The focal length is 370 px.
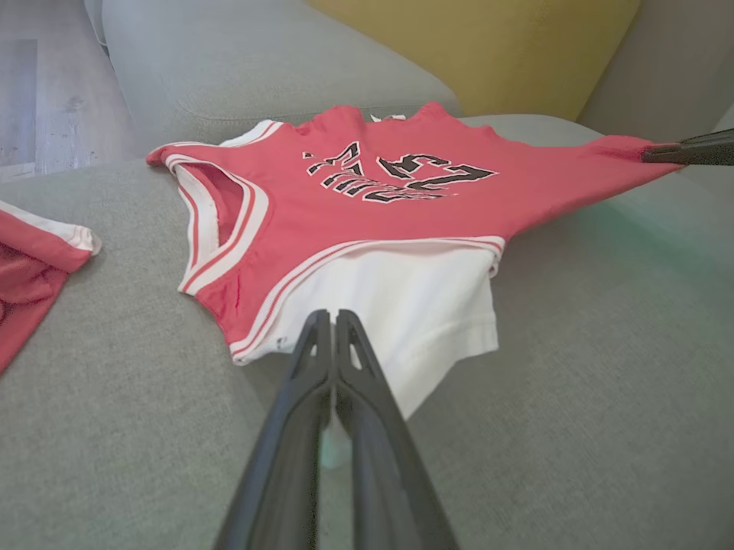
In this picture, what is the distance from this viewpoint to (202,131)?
0.52 metres

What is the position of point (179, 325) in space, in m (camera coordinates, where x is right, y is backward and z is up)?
(-0.109, -0.207, -0.029)

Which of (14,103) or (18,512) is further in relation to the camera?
(14,103)

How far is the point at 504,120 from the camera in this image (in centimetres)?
58.7

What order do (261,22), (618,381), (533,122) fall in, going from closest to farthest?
1. (618,381)
2. (533,122)
3. (261,22)

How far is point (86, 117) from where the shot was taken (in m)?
1.11

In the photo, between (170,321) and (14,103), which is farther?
(14,103)

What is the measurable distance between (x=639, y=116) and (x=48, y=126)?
5.101ft

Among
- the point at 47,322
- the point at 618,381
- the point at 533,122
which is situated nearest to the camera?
the point at 47,322

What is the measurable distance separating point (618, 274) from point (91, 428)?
38.8 cm

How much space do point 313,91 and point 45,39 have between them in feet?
6.01

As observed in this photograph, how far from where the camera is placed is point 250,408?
0.18 metres

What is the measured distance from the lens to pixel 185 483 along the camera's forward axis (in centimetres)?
15.5

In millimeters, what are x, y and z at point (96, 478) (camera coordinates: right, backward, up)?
(-118, -147, -90)

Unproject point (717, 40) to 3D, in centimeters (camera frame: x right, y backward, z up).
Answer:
(64.2, -71.9, 43.2)

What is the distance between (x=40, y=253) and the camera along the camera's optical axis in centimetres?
19.9

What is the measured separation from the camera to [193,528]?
0.14 m

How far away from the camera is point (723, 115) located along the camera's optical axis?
74.9 centimetres

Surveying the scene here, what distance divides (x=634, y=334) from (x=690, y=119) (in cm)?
75.5

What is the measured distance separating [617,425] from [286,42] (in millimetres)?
786

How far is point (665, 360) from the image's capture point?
280 mm

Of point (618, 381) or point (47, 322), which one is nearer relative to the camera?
point (47, 322)

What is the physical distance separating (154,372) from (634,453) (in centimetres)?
27.7
